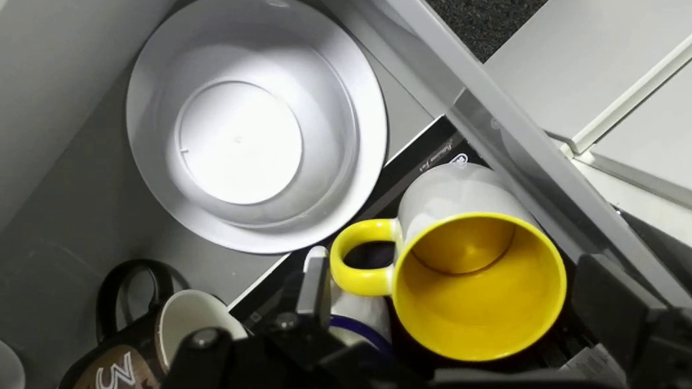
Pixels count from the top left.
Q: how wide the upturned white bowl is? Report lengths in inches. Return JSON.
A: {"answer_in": 6.6}
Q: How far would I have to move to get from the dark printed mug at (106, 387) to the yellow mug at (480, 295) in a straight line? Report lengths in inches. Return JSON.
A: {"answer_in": 9.0}
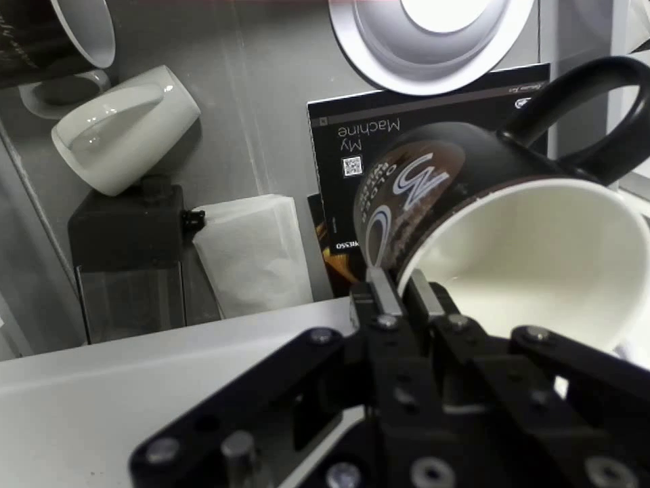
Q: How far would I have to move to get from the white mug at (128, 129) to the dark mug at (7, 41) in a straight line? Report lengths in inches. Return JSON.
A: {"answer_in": 3.6}
